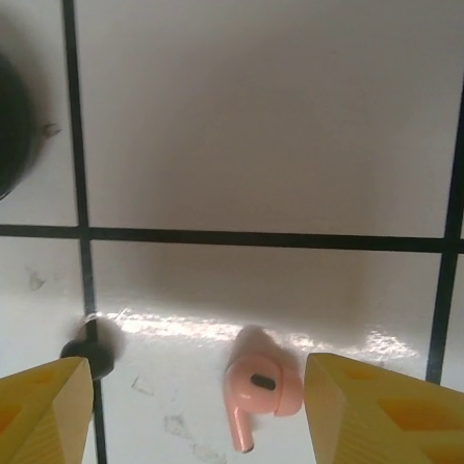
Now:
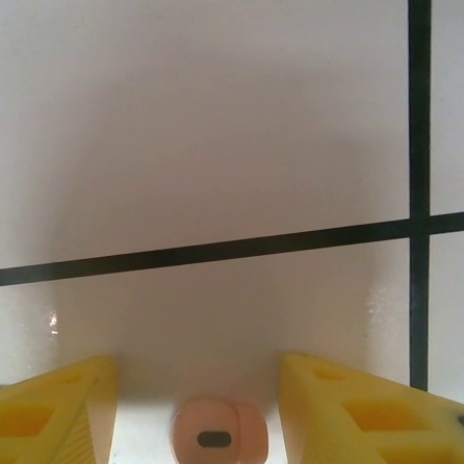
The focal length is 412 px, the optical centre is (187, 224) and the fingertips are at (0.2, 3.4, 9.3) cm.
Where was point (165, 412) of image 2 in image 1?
[225, 358]
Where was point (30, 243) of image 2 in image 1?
[144, 213]
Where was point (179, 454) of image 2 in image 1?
[235, 386]
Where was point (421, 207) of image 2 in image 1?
[455, 230]
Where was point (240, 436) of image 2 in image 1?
[282, 386]
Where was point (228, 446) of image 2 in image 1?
[273, 389]
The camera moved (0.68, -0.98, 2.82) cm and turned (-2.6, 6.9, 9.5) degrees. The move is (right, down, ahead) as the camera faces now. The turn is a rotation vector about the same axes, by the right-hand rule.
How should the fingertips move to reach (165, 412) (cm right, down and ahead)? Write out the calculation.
In image 1: (225, 358)
Lens distortion: small
With the camera's turn undone = (225, 358) rotated by (2.6, -6.9, -9.5) degrees = (195, 333)
Shift in y = 333 − 412 = -79 px
Pixels from centre = 333 − 224 = 109 px
Depth = (focal length × move down − pixels from centre × move ahead) ÷ shift = (412 × (-0.98) − 109 × 2.82) ÷ (-79) = (-403.76 − 307.38) ÷ (-79) = -711.14 ÷ (-79) = 9.0 cm
Right of the camera = (x − centre x) × depth ÷ focal length = (165 − 187) × 9.0 ÷ 412 = -0.5 cm
Down from the camera = (y − centre y) × depth ÷ focal length = (412 − 224) × 9.0 ÷ 412 = 4.1 cm
From the fingertips = (right, down, depth) − fingertips = (-0.5, 4.1, 9.0) − (0.2, 3.4, 9.3) = (-0.7, 0.7, -0.3) cm
Would closing now pinch that exact spot? yes
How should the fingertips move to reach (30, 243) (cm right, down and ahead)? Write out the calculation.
In image 1: (144, 213)
Lens distortion: small
With the camera's turn undone = (144, 213) rotated by (2.6, -6.9, -9.5) degrees = (90, 205)
Shift in x = 90 − 30 = 60 px
Pixels from centre = 90 − 187 = -97 px
Depth = (focal length × move right − pixels from centre × move ahead) ÷ shift = (412 × 0.68 − (-97) × 2.82) ÷ 60 = (280.16 − (-273.54)) ÷ 60 = 553.7 ÷ 60 = 9.2 cm
Right of the camera = (x − centre x) × depth ÷ focal length = (30 − 187) × 9.2 ÷ 412 = -3.5 cm
Down from the camera = (y − centre y) × depth ÷ focal length = (243 − 224) × 9.2 ÷ 412 = 0.4 cm
From the fingertips = (right, down, depth) − fingertips = (-3.5, 0.4, 9.2) − (0.2, 3.4, 9.3) = (-3.7, -3.0, -0.1) cm
Would closing now pinch that exact spot? no
